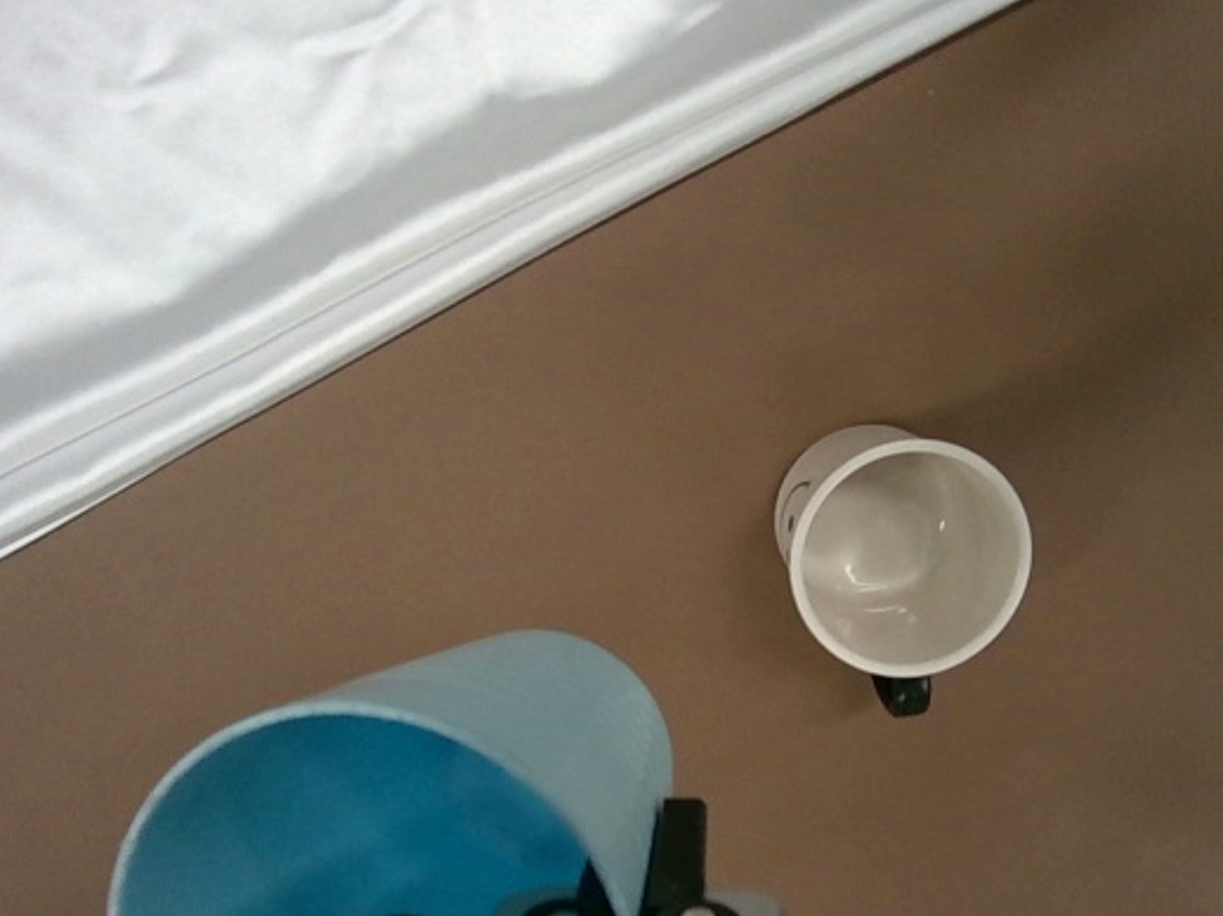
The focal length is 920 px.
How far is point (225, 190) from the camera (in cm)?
38.2
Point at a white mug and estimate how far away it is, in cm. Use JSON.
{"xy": [910, 560], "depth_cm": 43.5}
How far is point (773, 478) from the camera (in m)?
0.428
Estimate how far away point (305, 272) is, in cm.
39.0
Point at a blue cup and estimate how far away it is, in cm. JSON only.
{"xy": [374, 853], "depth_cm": 17.3}
